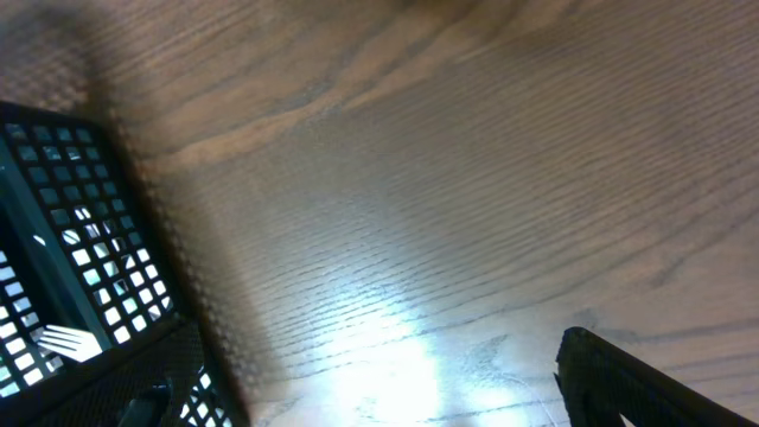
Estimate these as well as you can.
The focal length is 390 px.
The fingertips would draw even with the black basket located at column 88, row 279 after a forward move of 0.100 m.
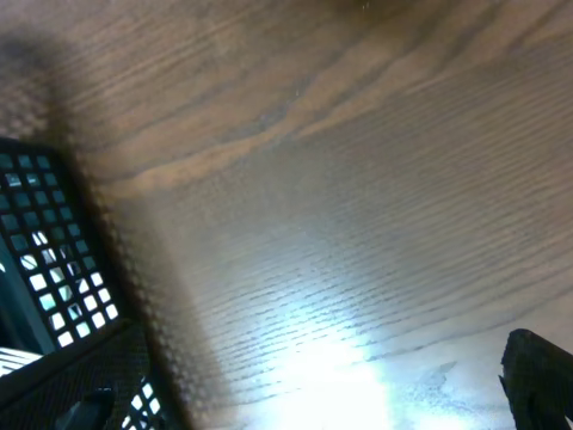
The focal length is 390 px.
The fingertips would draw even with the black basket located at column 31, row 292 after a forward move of 0.095 m.
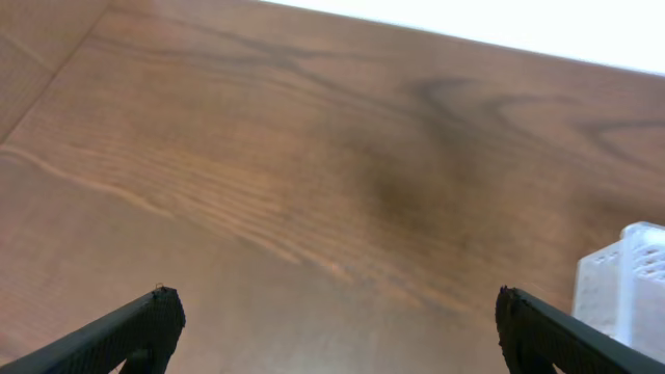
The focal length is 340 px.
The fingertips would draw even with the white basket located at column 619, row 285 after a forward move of 0.123 m.
